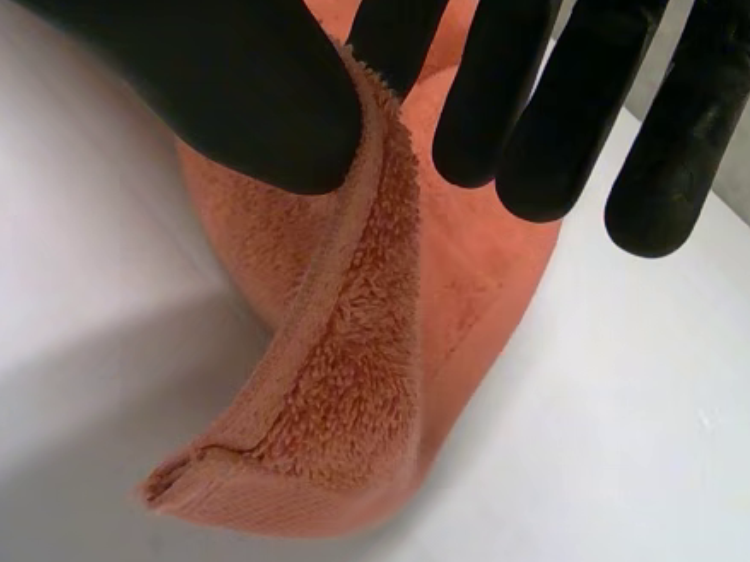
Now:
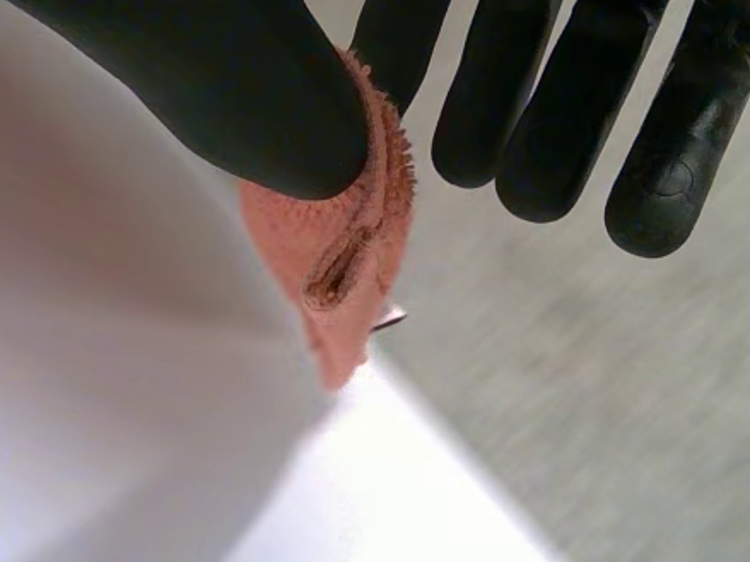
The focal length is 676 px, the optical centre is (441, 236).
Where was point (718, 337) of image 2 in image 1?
out of view
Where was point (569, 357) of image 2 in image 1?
out of view
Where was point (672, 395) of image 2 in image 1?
out of view
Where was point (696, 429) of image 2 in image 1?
out of view
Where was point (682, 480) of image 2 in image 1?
out of view
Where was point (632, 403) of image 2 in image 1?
out of view
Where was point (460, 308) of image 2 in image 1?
out of view
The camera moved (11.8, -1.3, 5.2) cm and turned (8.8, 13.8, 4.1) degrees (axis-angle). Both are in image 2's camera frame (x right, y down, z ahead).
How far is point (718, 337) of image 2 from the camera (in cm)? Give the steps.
Match in image 1: out of view, so can't triangulate
Estimated depth ≈ 56.7 cm
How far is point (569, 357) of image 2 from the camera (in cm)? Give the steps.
Match in image 1: out of view, so can't triangulate
Estimated depth ≈ 60.4 cm
